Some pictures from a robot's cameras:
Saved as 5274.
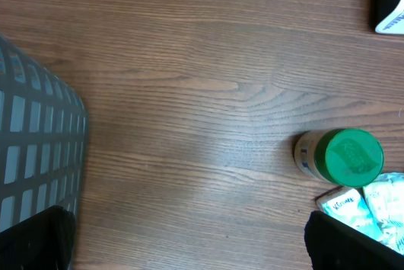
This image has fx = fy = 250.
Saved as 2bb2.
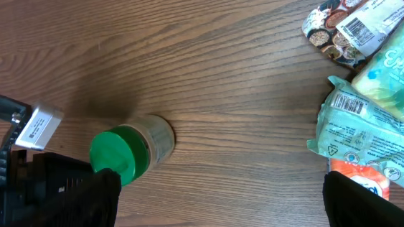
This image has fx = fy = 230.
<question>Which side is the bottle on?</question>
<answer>left</answer>
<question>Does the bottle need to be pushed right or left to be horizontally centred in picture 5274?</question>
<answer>left</answer>
